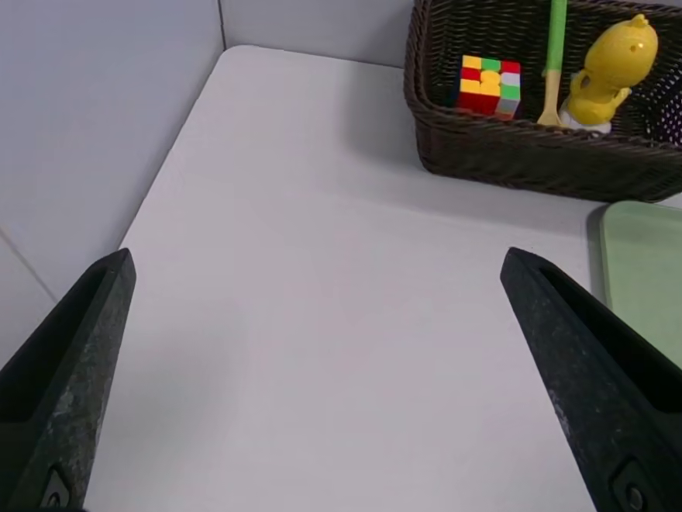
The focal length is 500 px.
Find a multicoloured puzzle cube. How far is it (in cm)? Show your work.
Pixel: (488, 95)
Edges: (459, 83), (519, 91)
Size in the image = √((519 - 459)² + (91 - 83)²) = 61 px
Actual size ≈ 5.7 cm
Depth = focal length × actual size / size in the image = 500 × 5.7 / 61 = 46.7 cm
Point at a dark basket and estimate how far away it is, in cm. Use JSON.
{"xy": [664, 129], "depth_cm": 49.2}
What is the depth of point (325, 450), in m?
0.362
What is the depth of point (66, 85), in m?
0.354
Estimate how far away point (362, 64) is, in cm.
58.8
